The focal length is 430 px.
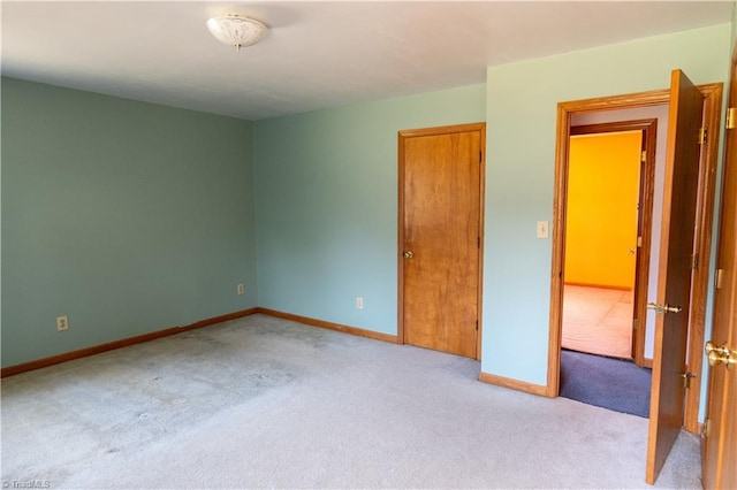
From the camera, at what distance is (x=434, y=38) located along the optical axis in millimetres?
2492

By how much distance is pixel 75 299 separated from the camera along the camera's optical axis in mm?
3729

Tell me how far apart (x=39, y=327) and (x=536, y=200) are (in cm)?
405

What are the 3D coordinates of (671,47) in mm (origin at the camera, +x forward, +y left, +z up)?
(2443, -1742, 1133)

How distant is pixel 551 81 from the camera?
2.83 metres

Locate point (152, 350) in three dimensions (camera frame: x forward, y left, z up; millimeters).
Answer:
(3973, 2015, -983)

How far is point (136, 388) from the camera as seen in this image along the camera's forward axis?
10.3ft

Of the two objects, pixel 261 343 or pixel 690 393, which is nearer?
pixel 690 393

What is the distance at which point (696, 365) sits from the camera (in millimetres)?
2500

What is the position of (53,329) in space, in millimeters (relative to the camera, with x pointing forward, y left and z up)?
(3605, 2667, -717)

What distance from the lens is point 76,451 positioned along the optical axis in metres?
2.34

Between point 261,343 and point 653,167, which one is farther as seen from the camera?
point 261,343

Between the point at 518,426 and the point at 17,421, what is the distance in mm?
3105

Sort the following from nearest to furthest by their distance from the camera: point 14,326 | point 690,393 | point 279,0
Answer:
point 279,0
point 690,393
point 14,326

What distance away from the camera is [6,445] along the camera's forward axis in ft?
7.86

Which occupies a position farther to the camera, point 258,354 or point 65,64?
point 258,354

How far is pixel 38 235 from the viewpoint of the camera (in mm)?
3482

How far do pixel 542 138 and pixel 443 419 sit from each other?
6.45 ft

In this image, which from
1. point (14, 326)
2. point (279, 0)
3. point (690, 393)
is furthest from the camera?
point (14, 326)

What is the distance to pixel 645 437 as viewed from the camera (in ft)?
8.06

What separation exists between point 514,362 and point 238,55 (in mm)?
2872

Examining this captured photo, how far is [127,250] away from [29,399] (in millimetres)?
1512

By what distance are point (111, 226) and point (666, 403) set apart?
438cm
